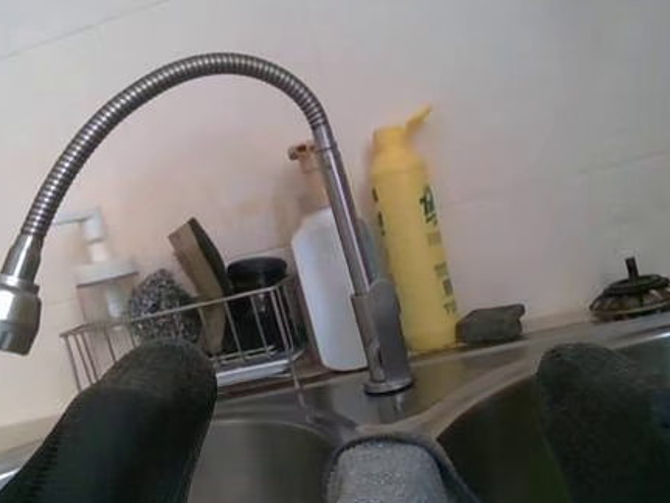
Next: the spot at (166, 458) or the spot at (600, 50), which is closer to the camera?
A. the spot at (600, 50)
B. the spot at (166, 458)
B
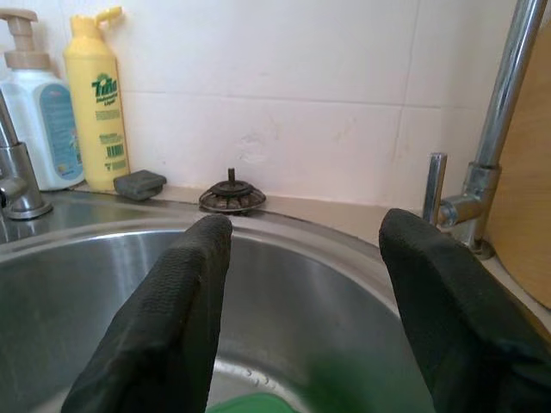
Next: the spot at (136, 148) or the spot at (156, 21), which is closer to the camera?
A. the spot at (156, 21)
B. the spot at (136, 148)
A
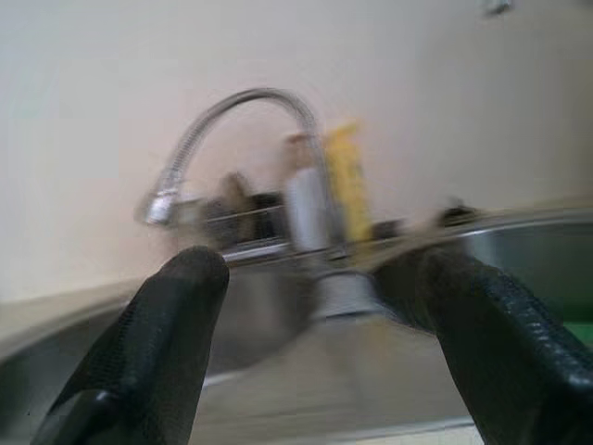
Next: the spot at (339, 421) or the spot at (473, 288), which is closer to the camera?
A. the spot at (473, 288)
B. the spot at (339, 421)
A
